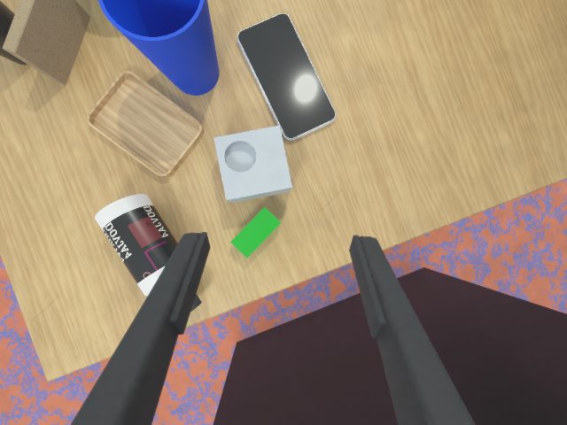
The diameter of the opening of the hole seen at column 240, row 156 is 3.4 cm.
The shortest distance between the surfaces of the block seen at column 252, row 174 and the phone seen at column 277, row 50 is 0.6 cm.
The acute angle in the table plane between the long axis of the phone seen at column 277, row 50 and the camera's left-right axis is 64 deg.
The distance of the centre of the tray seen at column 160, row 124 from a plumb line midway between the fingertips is 19.7 cm.
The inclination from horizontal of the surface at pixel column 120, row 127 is 0 deg.
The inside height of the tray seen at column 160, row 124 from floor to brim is 0.8 cm.
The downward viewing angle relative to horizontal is 87 deg.
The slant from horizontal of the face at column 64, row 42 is 90 deg.
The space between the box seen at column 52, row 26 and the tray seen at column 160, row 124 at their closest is 5.0 cm.
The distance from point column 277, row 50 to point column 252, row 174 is 16.8 cm.
